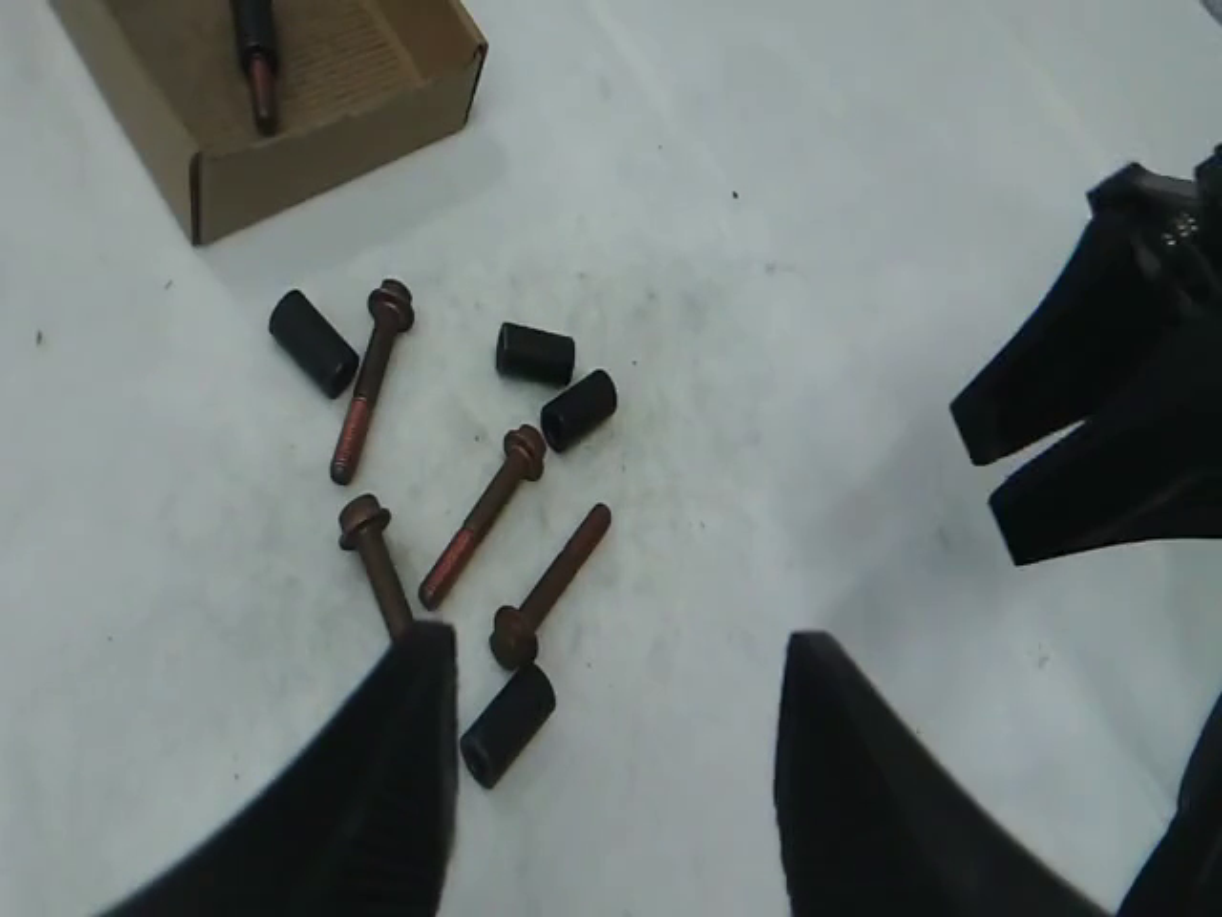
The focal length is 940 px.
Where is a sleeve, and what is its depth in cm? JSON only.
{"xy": [506, 723], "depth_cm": 27.9}
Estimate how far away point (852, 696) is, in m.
0.109
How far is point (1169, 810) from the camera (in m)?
0.362
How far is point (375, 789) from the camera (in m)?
0.095
